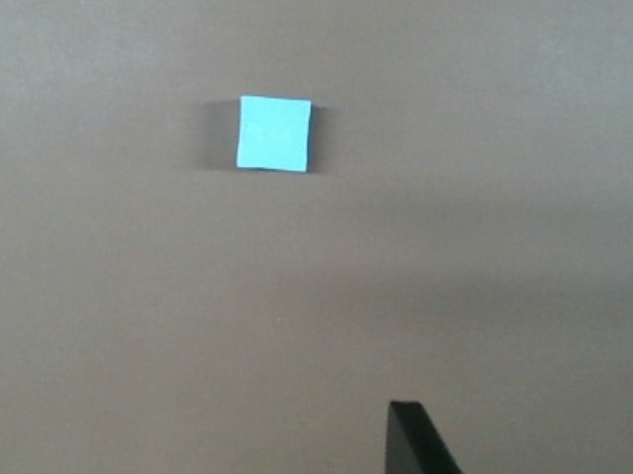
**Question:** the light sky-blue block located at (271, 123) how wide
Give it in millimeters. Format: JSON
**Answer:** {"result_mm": 57}

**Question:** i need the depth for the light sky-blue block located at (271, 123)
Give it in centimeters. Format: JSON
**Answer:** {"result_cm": 56.3}

